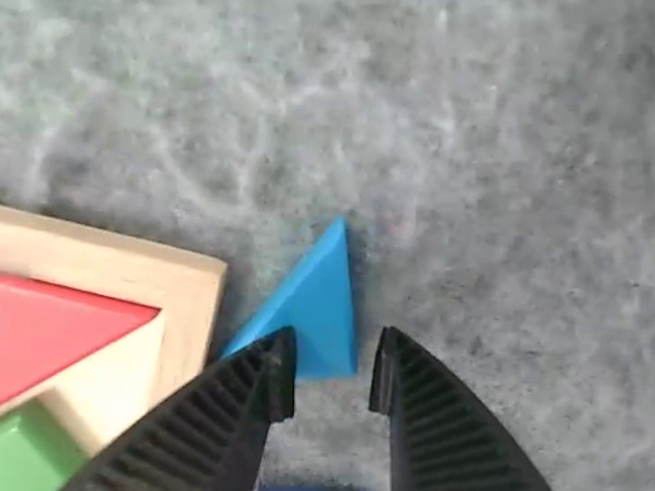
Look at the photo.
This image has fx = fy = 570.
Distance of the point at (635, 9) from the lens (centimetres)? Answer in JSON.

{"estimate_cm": 11.1}

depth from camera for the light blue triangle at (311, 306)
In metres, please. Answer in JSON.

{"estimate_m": 0.118}

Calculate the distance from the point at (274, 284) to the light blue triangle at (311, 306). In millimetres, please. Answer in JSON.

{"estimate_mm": 12}

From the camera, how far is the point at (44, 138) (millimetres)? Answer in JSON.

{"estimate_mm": 114}

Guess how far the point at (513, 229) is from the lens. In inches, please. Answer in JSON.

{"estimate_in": 4.9}

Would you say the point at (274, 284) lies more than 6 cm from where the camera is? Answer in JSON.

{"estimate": true}

